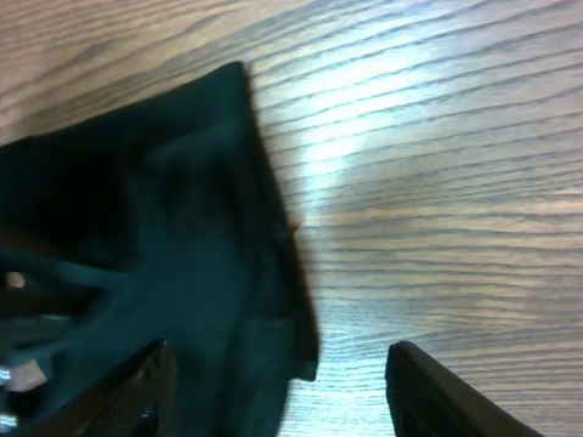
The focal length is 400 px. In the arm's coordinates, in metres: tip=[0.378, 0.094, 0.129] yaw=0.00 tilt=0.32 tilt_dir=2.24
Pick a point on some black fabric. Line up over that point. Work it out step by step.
Black fabric: at (141, 187)
Spot straight below the gripper: (329, 236)
Error right in the image: about -0.117 m
Error up in the image: about 0.026 m
Image right, in the arm's axes = (cos(yaw), sin(yaw)) = (cos(0.00), sin(0.00)) = (1.000, 0.000)
Image up, in the arm's axes = (-sin(yaw), cos(yaw)) = (0.000, 1.000)
Move = error right * image right + error up * image up = -0.117 * (1.000, 0.000) + 0.026 * (0.000, 1.000) = (-0.117, 0.026) m
New position = tip + move = (0.378, 0.094) + (-0.117, 0.026) = (0.261, 0.120) m
Length of the move = sqrt((-0.117)^2 + 0.026^2) = 0.120 m
Already lined up (within 0.02 m)? 0.120 >= 0.02, so no
